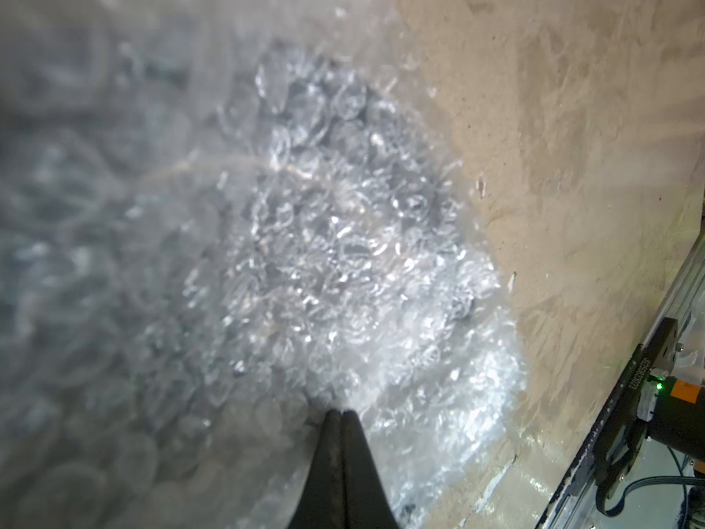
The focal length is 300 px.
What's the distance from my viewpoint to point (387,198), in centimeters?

Looks like 9.1 cm.

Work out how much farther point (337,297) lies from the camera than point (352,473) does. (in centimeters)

2.0 cm farther.

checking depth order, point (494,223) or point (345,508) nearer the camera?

That would be point (345,508).

